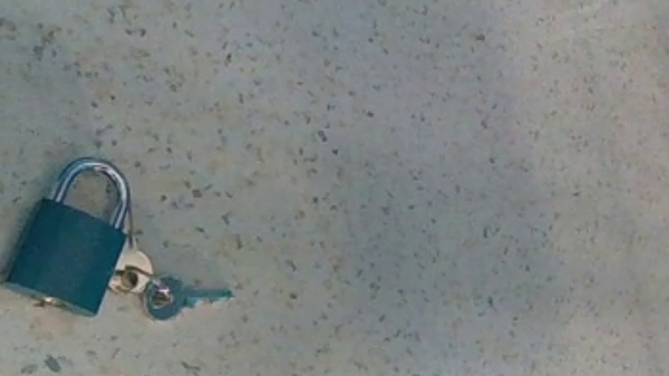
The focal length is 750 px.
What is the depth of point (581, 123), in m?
0.425
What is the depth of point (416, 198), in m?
0.314
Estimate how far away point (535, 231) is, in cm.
37.6
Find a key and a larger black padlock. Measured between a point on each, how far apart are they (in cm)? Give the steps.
Key: at (165, 294), depth ≈ 22.1 cm
Larger black padlock: at (68, 254), depth ≈ 19.5 cm
Difference across the image ≈ 2.0 cm
Depth difference = 22.1 − 19.5 = 2.6 cm
Distance = √(difference across the image² + depth difference²) = √(2.0² + 2.6²) = 3.3 cm
